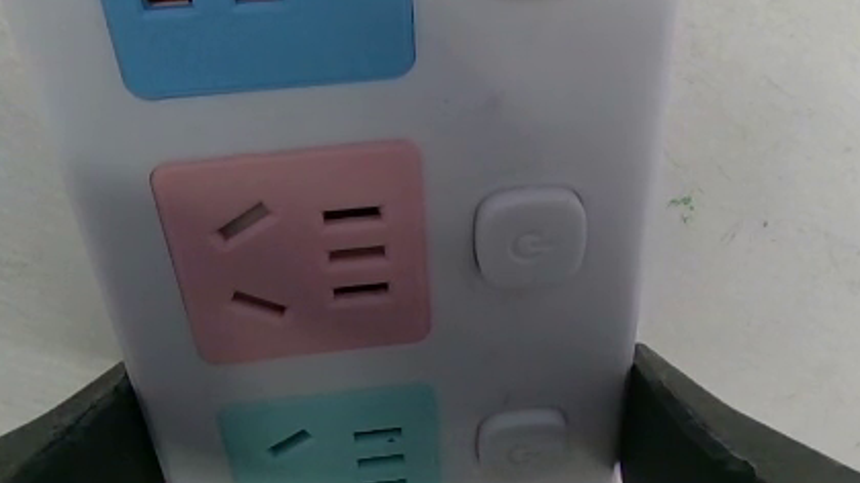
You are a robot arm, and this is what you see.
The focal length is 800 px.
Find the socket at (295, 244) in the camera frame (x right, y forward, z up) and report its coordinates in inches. -0.8, 4.1, -0.1
